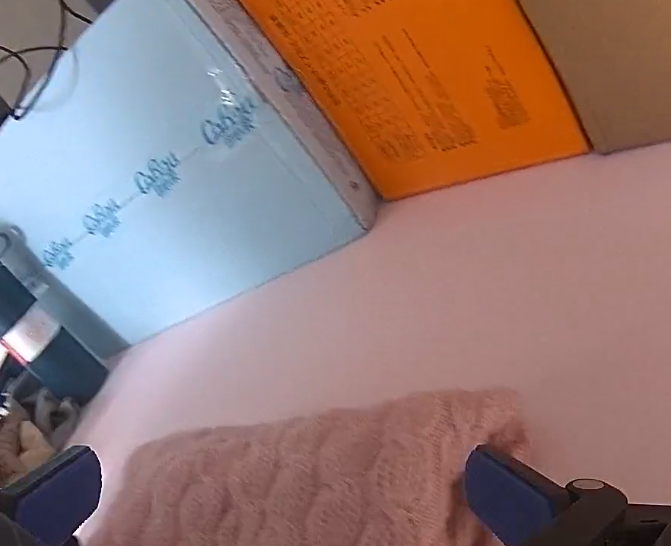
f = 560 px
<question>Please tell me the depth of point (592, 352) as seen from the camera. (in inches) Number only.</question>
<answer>9.7</answer>
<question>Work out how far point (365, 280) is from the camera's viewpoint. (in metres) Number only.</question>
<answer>0.426</answer>
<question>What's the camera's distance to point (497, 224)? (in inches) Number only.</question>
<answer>14.8</answer>
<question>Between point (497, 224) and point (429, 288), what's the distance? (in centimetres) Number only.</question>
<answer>6.6</answer>
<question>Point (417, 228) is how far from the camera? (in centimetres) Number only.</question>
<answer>44.0</answer>
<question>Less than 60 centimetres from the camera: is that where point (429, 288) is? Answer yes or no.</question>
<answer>Yes.</answer>
